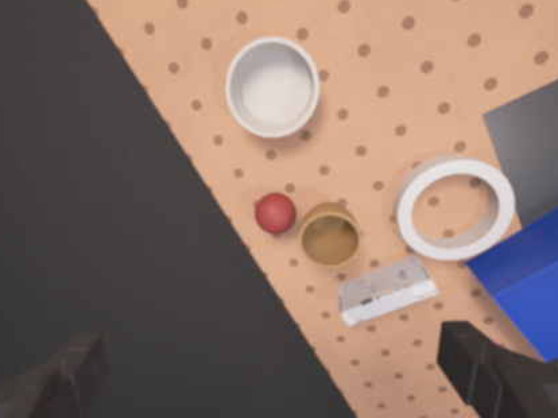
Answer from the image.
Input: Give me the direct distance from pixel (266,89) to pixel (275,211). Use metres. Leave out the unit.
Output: 0.115
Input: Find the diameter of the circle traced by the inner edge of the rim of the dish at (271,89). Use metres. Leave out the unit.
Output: 0.074
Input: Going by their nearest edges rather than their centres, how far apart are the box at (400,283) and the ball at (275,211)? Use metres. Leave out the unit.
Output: 0.096
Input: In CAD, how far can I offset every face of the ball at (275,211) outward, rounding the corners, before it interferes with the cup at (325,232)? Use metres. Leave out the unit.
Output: 0.008
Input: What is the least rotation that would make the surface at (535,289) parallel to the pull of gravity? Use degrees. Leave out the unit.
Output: 90
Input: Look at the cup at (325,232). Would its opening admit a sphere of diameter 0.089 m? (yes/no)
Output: No.
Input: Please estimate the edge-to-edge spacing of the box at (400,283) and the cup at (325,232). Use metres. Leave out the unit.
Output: 0.052
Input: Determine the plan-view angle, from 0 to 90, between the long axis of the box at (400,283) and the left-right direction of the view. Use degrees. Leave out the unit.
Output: 31
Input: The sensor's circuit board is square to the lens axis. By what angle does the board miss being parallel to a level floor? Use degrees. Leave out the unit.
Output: 22
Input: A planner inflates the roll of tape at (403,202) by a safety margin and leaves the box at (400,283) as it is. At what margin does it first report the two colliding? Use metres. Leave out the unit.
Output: 0.010
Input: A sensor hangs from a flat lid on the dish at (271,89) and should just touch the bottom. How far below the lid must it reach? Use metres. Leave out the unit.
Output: 0.030
